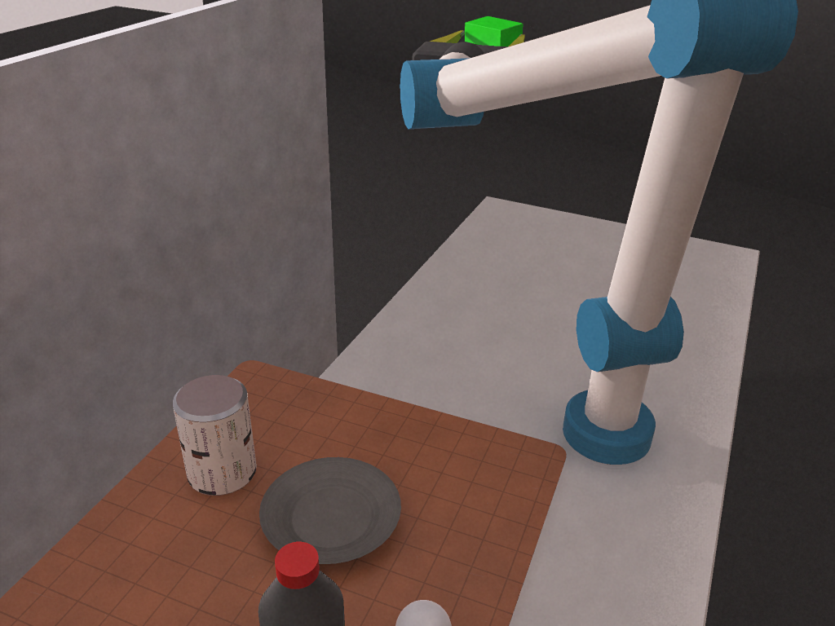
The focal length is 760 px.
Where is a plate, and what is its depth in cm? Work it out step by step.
Position in the image: (331, 508)
Edge pixels: (259, 510), (400, 510)
Size in pixels = 400 - 259 = 141 px
True size: about 14.2 cm
Distance = focal length * true size / size in pixels = 760 * 14.2 / 141 = 76.5 cm
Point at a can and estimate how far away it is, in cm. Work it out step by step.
Position in the image: (215, 434)
Edge pixels: (206, 376), (225, 494)
Size in pixels = sqrt((225 - 206)^2 + (494 - 376)^2) = 120 px
True size: about 12.6 cm
Distance = focal length * true size / size in pixels = 760 * 12.6 / 120 = 79.8 cm
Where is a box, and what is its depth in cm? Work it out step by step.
Position in the image: (492, 31)
Edge pixels: (465, 29), (522, 33)
Size in pixels = sqrt((522 - 465)^2 + (33 - 29)^2) = 57 px
True size: about 8.5 cm
Distance = focal length * true size / size in pixels = 760 * 8.5 / 57 = 113.3 cm
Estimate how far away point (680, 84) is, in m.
0.624
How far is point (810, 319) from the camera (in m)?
2.329
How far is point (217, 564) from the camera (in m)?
0.727
